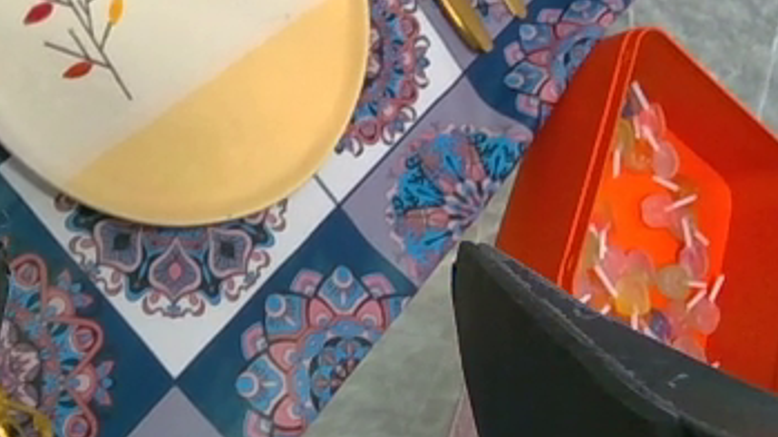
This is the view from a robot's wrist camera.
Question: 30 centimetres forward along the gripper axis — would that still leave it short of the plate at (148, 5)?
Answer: nope

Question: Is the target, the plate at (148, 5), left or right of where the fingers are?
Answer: left

